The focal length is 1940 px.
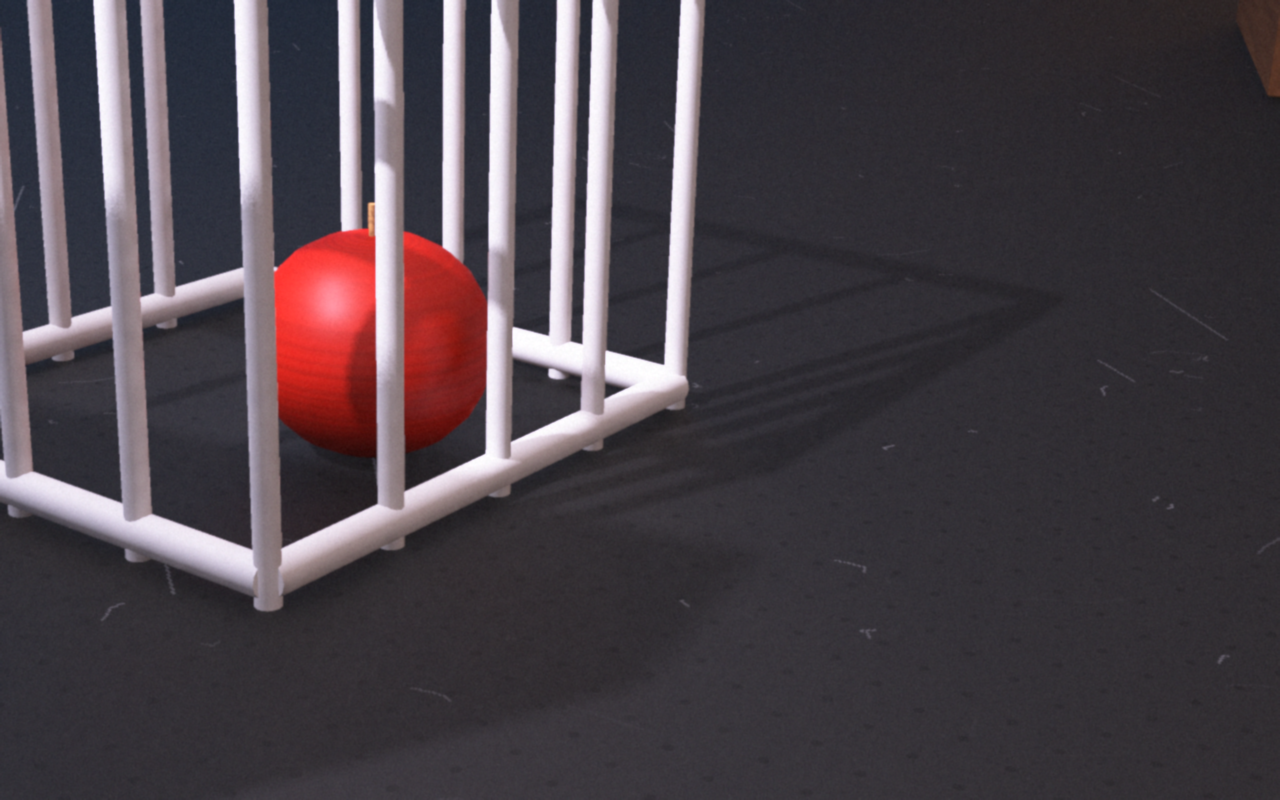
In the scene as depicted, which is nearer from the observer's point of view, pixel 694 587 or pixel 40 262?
pixel 694 587

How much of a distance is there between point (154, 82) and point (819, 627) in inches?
13.42

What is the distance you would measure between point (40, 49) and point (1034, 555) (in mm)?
372

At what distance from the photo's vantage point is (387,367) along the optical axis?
1.769 feet

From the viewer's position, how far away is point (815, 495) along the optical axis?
60.9 centimetres

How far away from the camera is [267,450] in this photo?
503mm

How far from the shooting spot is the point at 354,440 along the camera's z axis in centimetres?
59.9

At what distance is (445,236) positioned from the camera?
714mm

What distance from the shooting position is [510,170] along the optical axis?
56.4cm

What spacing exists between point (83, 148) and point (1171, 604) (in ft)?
2.195

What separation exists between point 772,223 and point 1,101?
459 mm

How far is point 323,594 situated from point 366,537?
2.2cm

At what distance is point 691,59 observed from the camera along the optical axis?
635 mm

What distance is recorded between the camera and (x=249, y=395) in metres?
0.499

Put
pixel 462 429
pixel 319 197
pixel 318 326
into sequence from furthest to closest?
1. pixel 319 197
2. pixel 462 429
3. pixel 318 326

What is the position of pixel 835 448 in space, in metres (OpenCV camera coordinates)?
(0.065, 0.016, 0.648)

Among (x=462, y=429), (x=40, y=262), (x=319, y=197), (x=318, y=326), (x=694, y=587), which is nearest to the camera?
(x=694, y=587)

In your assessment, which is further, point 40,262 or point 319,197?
point 319,197

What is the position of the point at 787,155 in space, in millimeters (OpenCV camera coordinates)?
(81, -134, 1061)

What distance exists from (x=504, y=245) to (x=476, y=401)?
6.7 centimetres

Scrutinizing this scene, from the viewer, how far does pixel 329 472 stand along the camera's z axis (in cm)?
61.1

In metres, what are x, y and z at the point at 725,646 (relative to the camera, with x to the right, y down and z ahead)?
(0.022, 0.065, 0.510)

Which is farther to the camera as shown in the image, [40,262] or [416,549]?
[40,262]
